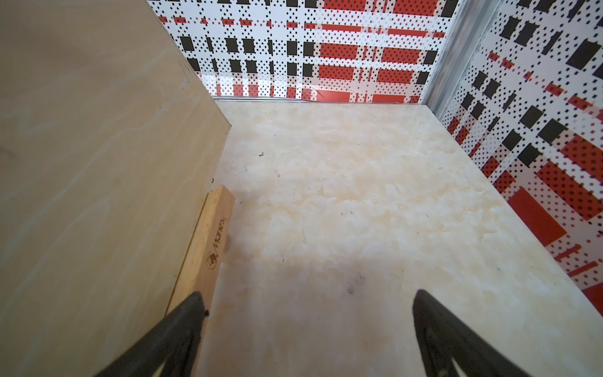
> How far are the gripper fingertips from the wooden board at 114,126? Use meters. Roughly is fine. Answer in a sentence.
The wooden board at 114,126 sits 0.13 m from the gripper's fingertips.
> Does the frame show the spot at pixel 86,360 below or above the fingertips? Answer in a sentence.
The spot at pixel 86,360 appears below the fingertips in the frame.
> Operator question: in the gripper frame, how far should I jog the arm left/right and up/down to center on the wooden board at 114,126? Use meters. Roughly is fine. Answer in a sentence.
It's 0.10 m left and 0.06 m up in the gripper's frame.
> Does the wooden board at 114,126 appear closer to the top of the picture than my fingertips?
Yes.
